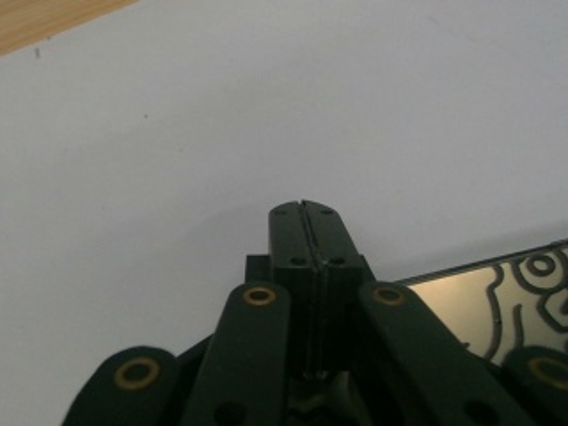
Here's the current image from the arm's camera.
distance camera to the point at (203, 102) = 14.7cm
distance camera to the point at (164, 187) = 13.2cm
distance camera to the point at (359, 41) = 15.6cm
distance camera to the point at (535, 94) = 14.1cm
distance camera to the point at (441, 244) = 11.9cm
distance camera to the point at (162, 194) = 13.1cm
